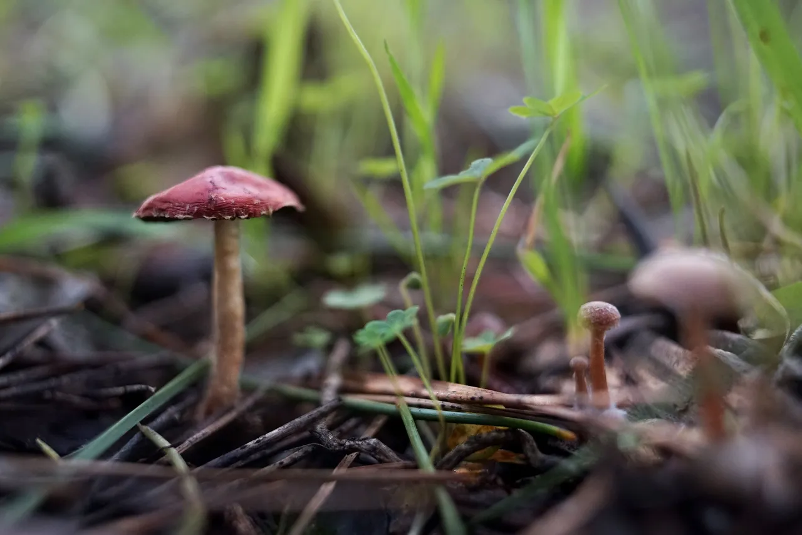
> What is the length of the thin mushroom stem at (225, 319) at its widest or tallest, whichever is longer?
Approx. 4.1 centimeters
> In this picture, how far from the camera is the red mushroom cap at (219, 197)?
Approx. 11.6 centimeters
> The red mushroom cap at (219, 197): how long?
Approx. 2.8 centimeters
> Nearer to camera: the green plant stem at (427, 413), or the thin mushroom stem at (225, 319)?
The green plant stem
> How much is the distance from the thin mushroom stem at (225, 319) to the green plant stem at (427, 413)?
Approx. 5.3 centimeters
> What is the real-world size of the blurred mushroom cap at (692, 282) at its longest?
Approx. 1.7 centimeters
